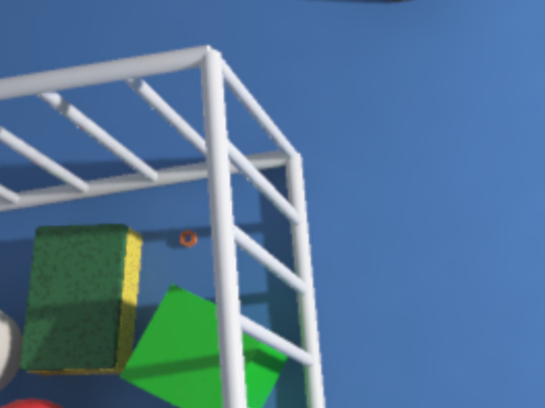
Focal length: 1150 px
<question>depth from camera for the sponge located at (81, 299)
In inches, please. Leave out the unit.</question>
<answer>30</answer>
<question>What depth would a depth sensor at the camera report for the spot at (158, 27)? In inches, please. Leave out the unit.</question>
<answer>33</answer>
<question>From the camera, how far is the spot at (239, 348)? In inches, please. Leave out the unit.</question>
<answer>22</answer>
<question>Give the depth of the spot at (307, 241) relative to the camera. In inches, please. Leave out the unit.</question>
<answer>30</answer>
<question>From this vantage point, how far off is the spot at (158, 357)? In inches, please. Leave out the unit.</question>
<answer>27</answer>
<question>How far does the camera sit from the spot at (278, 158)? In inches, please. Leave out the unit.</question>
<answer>30</answer>
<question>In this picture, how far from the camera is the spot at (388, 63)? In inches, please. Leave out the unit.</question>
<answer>31</answer>
